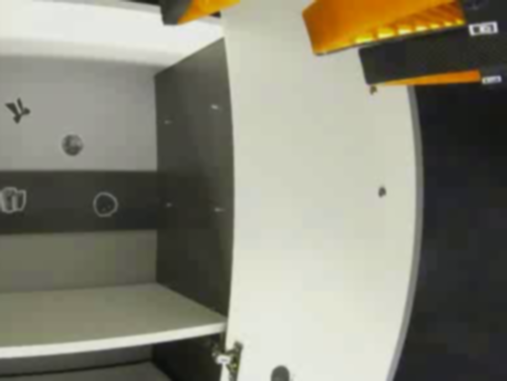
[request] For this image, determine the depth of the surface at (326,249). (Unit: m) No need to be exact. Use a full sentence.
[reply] The z-distance from the camera to the surface at (326,249) is 0.42 meters.
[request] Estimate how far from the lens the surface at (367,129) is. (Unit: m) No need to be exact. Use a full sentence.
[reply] Relative to the camera, the surface at (367,129) sits at a depth of 0.37 meters.
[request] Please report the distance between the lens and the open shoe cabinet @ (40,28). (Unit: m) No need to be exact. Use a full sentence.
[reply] The image puts the open shoe cabinet @ (40,28) at a depth of 0.45 meters.
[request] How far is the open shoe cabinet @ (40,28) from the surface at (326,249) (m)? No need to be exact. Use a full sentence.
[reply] The Euclidean distance from the open shoe cabinet @ (40,28) to the surface at (326,249) measures 0.46 meters.
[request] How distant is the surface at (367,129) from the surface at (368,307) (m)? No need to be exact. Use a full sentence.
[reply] distance from the surface at (368,307) to the surface at (367,129) is roughly 0.18 meters
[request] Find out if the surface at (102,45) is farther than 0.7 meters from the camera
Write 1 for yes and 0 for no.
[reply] 0
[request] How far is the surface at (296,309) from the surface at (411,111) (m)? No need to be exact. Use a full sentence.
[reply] The real-world distance between the surface at (296,309) and the surface at (411,111) is approximately 0.26 meters.
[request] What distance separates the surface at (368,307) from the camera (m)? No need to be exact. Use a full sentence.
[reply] In camera coordinates, the surface at (368,307) has a depth of 0.37 meters.
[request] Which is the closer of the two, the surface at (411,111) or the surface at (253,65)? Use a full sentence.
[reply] For the surface at (411,111) versus the surface at (253,65), closer to the camera is the surface at (411,111).
